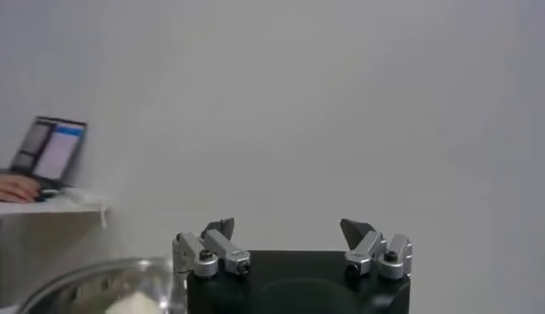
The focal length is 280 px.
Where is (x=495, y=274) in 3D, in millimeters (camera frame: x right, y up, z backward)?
(360, -190, -453)

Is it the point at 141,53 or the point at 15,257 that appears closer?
the point at 141,53

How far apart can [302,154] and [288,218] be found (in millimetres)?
144

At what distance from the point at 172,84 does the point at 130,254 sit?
513 millimetres

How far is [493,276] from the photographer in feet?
1.487

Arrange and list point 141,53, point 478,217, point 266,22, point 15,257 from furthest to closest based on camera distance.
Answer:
point 15,257 > point 141,53 > point 266,22 > point 478,217

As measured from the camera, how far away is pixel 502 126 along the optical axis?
0.488 m

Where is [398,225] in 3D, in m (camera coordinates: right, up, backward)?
(0.226, -0.124, -0.512)

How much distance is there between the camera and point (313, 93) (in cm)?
63.0

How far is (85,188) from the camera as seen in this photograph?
2.924ft

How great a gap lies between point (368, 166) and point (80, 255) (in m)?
0.941

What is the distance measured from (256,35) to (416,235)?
0.584 meters

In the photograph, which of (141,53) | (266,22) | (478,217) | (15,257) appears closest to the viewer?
(478,217)

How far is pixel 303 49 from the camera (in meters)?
0.655

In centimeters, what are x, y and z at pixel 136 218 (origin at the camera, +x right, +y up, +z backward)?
(-41.5, -17.8, -82.7)

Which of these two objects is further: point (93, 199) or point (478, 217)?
point (93, 199)

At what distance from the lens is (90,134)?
897mm

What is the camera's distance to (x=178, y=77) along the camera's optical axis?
2.616 feet

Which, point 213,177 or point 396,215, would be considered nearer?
point 396,215

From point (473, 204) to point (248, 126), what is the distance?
49.2cm

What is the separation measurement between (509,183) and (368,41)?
37.7cm

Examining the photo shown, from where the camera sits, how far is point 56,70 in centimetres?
95.8

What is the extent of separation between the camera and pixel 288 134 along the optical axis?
2.110ft
